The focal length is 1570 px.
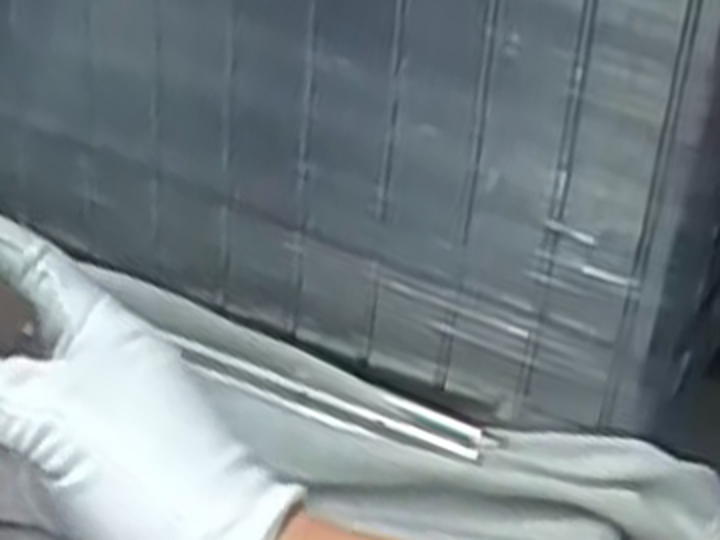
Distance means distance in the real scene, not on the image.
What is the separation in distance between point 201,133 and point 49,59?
0.06 meters

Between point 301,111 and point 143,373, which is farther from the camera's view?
point 301,111

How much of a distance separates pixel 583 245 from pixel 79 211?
186mm

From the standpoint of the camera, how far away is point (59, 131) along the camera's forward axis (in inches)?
21.25

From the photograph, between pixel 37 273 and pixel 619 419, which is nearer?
pixel 37 273

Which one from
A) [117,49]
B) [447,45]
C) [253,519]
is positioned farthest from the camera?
[117,49]

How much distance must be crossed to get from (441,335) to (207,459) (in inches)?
4.78

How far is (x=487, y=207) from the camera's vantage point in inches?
18.62

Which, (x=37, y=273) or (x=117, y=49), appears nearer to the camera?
(x=37, y=273)

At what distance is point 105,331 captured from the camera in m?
0.43

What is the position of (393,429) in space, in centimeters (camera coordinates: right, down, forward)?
(1.1, 5.2, 50.9)

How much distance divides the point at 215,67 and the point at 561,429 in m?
0.16

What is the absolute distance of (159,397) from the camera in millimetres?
411

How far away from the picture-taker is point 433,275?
1.616 feet

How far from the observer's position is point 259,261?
52.6cm

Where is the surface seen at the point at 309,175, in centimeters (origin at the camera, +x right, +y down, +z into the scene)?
(-1.6, -3.0, 49.8)

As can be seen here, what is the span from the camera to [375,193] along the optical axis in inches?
19.27

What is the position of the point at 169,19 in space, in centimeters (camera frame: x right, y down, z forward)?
(-6.0, -7.9, 49.7)

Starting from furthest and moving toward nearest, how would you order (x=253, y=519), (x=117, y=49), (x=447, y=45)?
(x=117, y=49), (x=447, y=45), (x=253, y=519)

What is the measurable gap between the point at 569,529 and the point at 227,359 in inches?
5.03

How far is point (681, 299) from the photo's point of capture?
46.4cm

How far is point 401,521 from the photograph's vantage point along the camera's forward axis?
18.71 inches

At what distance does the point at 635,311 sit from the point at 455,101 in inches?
3.22
